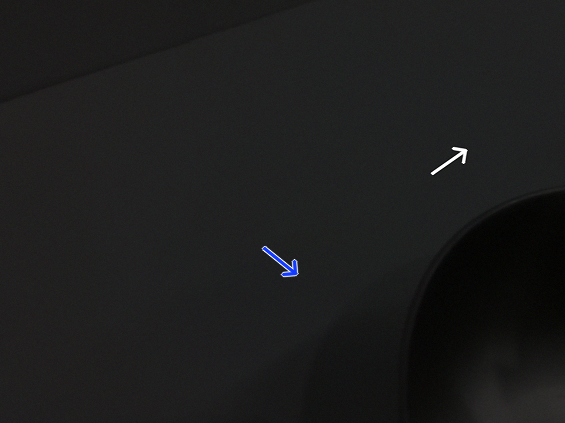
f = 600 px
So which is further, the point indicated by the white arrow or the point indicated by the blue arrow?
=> the point indicated by the white arrow
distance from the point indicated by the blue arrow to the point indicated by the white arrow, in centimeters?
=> about 15.2 centimeters
